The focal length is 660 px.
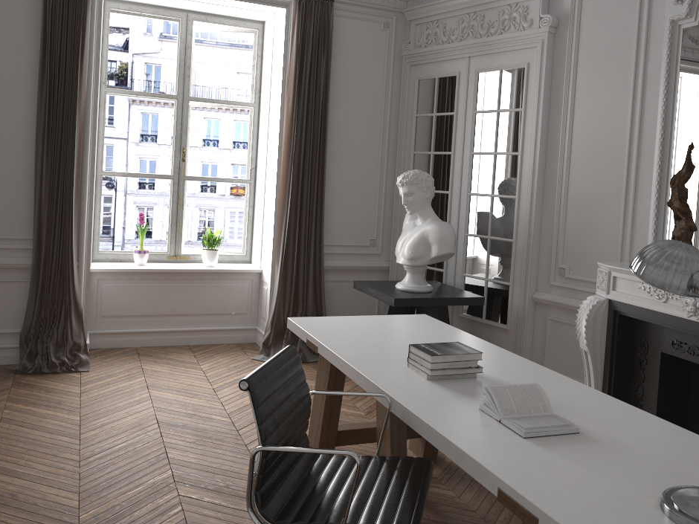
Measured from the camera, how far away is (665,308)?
3613 millimetres

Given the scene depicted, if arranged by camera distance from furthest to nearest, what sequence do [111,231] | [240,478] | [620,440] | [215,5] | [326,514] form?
[111,231], [215,5], [240,478], [620,440], [326,514]

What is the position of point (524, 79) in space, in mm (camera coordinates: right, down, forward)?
(1323, -1379, 4865)

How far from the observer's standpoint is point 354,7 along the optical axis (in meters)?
5.74

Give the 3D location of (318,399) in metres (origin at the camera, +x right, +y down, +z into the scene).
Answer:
(-0.16, 0.72, 3.55)

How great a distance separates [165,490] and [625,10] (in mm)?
4028

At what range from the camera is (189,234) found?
29.4ft

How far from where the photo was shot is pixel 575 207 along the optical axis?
15.3 ft

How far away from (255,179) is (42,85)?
82.5 inches

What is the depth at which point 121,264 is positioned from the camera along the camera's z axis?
5.84 meters

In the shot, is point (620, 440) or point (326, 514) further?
point (620, 440)

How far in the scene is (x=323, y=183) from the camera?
5.72 meters

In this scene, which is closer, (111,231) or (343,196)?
(343,196)

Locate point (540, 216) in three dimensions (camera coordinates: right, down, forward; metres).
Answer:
(1.41, -0.34, 4.87)

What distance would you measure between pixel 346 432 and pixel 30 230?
119 inches

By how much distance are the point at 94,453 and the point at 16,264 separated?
6.65ft

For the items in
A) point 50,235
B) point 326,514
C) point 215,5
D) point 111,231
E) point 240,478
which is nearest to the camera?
point 326,514

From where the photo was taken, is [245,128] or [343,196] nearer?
[343,196]

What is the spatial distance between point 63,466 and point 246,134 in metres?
6.17

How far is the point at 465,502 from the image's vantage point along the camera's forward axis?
3375mm

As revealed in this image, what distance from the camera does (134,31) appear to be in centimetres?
833

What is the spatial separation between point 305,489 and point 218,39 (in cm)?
764

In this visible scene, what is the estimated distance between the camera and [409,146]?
589 cm
